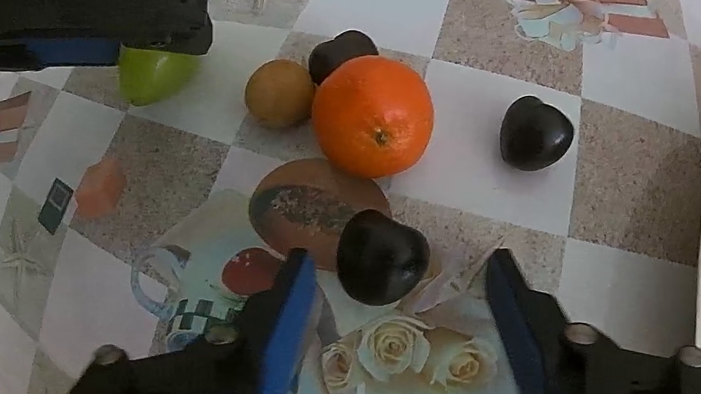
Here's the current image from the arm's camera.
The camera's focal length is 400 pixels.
What's the distance to the green fruit seen at 150,73 from the camera position, in metres?
=> Around 0.136 meters.
What's the grasp width for the orange seen at 371,111, in metres?
=> Around 0.038 meters.
